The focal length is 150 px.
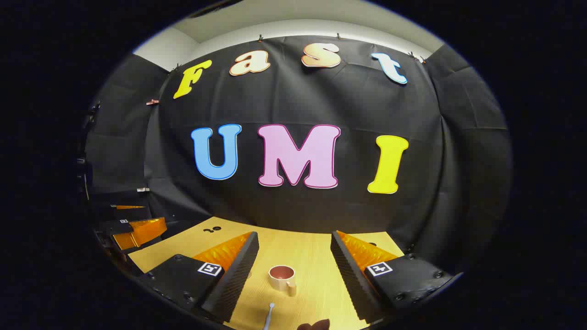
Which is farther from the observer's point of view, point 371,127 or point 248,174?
point 248,174

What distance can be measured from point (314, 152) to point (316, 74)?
434mm

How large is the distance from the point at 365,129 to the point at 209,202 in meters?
0.972

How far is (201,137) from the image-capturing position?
26.01 inches

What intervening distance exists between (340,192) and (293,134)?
0.371 metres

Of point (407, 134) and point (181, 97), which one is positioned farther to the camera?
point (181, 97)

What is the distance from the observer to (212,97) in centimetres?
60.4

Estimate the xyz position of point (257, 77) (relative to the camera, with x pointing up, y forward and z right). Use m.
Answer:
(0.512, 0.581, -0.179)

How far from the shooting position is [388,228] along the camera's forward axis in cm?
63.9

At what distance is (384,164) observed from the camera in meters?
0.581

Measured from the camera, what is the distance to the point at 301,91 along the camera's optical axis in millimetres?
578

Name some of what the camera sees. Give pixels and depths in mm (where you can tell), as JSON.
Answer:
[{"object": "pale toothbrush", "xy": [268, 316]}, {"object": "desktop", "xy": [303, 249], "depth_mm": 581}, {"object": "cream cup", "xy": [283, 277], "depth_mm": 338}]

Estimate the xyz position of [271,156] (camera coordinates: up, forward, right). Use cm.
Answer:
(6.5, 65.5, -10.1)

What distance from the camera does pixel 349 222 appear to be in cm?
68.3

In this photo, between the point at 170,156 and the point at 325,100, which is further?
the point at 170,156

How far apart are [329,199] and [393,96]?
2.180 feet

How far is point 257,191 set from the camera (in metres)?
0.718

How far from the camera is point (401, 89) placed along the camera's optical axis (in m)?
0.488
